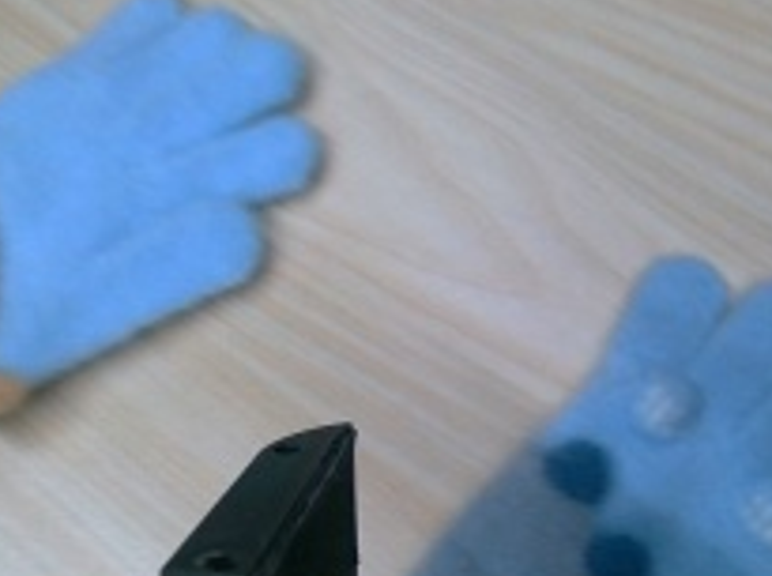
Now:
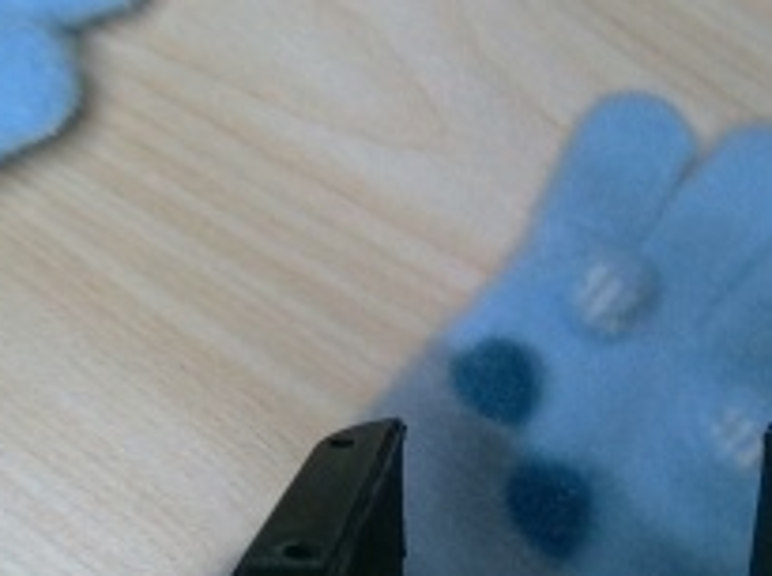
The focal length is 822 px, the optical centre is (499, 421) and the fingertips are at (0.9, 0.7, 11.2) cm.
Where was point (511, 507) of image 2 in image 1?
[588, 567]
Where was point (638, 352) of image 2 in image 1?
[686, 451]
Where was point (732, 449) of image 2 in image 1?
[759, 527]
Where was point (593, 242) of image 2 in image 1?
[650, 368]
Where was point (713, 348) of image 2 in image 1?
[745, 449]
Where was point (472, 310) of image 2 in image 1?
[557, 418]
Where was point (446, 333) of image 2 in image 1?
[537, 434]
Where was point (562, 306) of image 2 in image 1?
[628, 416]
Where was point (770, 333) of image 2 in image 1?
out of view
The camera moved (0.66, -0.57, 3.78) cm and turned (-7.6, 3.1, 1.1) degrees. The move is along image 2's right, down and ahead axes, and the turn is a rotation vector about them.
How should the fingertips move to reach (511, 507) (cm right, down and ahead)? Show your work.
Match in image 1: (588, 567)
Lens distortion: small
With the camera's turn undone = (588, 567) rotated by (7.6, -3.1, -1.1) degrees = (544, 455)
Parallax in y = 455 − 507 = -52 px
Pixels from centre = 455 − 421 = 34 px
Depth = (focal length × move down − pixels from centre × move ahead) ÷ parallax = (822 × (-0.57) − 34 × 3.78) ÷ (-52) = (-468.54 − 128.52) ÷ (-52) = -597.06 ÷ (-52) = 11.5 cm
Right of the camera = (x − centre x) × depth ÷ focal length = (511 − 499) × 11.5 ÷ 822 = 0.2 cm
Down from the camera = (y − centre y) × depth ÷ focal length = (507 − 421) × 11.5 ÷ 822 = 1.2 cm
From the fingertips = (right, down, depth) − fingertips = (0.2, 1.2, 11.5) − (0.9, 0.7, 11.2) = (-0.7, 0.5, 0.3) cm
Between the fingers? yes
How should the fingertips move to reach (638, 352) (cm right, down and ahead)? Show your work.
Match in image 1: (686, 451)
Lens distortion: small
With the camera's turn undone = (686, 451) rotated by (7.6, -3.1, -1.1) degrees = (640, 339)
Parallax in y = 339 − 352 = -13 px
Pixels from centre = 339 − 421 = -82 px
Depth = (focal length × move down − pixels from centre × move ahead) ÷ parallax = (822 × (-0.57) − (-82) × 3.78) ÷ (-13) = (-468.54 − (-309.96)) ÷ (-13) = -158.58 ÷ (-13) = 12.2 cm
Right of the camera = (x − centre x) × depth ÷ focal length = (638 − 499) × 12.2 ÷ 822 = 2.1 cm
Down from the camera = (y − centre y) × depth ÷ focal length = (352 − 421) × 12.2 ÷ 822 = -1.0 cm
From the fingertips = (right, down, depth) − fingertips = (2.1, -1.0, 12.2) − (0.9, 0.7, 11.2) = (1.2, -1.7, 1.0) cm
Between the fingers? maybe
